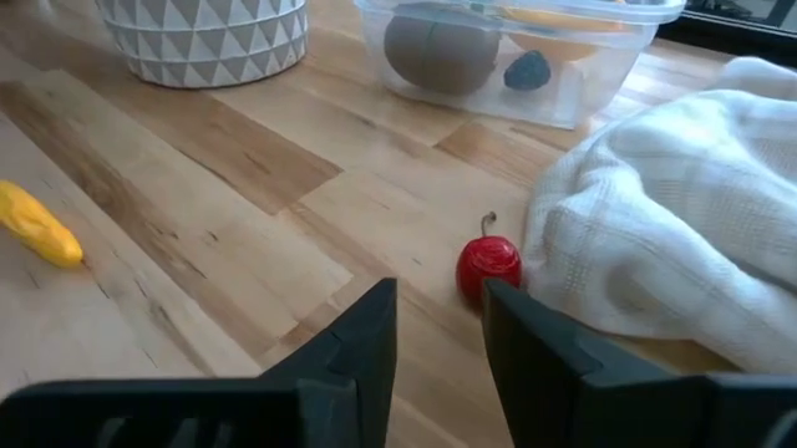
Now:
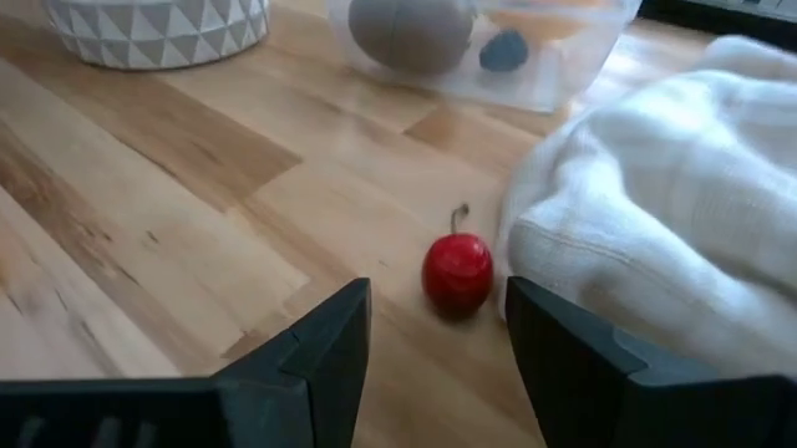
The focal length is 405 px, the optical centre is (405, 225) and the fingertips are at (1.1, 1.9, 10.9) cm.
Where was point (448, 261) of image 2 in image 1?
[480, 260]
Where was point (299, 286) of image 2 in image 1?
[344, 281]
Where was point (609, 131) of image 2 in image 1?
[627, 145]
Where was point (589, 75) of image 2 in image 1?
[608, 94]
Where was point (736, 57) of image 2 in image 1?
[751, 77]
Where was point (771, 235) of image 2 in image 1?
[777, 240]
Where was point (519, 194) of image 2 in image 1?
[544, 202]
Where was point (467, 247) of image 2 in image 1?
[497, 248]
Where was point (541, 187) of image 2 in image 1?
[564, 195]
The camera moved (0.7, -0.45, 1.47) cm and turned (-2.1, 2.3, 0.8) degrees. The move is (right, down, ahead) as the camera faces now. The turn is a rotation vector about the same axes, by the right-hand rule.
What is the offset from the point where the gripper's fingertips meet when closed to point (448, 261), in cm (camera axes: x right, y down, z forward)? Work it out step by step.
Same point in image 1: (480, 260)
Lens distortion: small
Corrected for the turn = (480, 260) rotated by (2.1, -2.3, -0.8) degrees = (464, 244)
Disparity in y = 244 - 261 = -17 px
Pixels from centre = 244 - 225 = 19 px
Depth = (focal length * move down - pixels from centre * move ahead) / disparity = (405 * (-0.45) - 19 * 1.47) / (-17) = (-182.25 - 27.93) / (-17) = -210.18 / (-17) = 12.4 cm
Right of the camera = (x - centre x) * depth / focal length = (448 - 405) * 12.4 / 405 = 1.3 cm
Down from the camera = (y - centre y) * depth / focal length = (261 - 225) * 12.4 / 405 = 1.1 cm
Offset = (right, down, depth) - fingertips = (1.3, 1.1, 12.4) - (1.1, 1.9, 10.9) = (0.2, -0.8, 1.5) cm
Would closing now pinch that exact spot? no
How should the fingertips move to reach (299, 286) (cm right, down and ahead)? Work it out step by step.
Same point in image 1: (344, 281)
Lens distortion: small
Corrected for the turn = (344, 281) rotated by (2.1, -2.3, -0.8) degrees = (328, 267)
Disparity in x = 328 - 299 = 29 px
Pixels from centre = 328 - 405 = -77 px
Depth = (focal length * move right - pixels from centre * move ahead) / disparity = (405 * 0.7 - (-77) * 1.47) / 29 = (283.5 - (-113.19)) / 29 = 396.69 / 29 = 13.7 cm
Right of the camera = (x - centre x) * depth / focal length = (299 - 405) * 13.7 / 405 = -3.6 cm
Down from the camera = (y - centre y) * depth / focal length = (286 - 225) * 13.7 / 405 = 2.1 cm
Offset = (right, down, depth) - fingertips = (-3.6, 2.1, 13.7) - (1.1, 1.9, 10.9) = (-4.7, 0.2, 2.8) cm
Would closing now pinch that exact spot? no
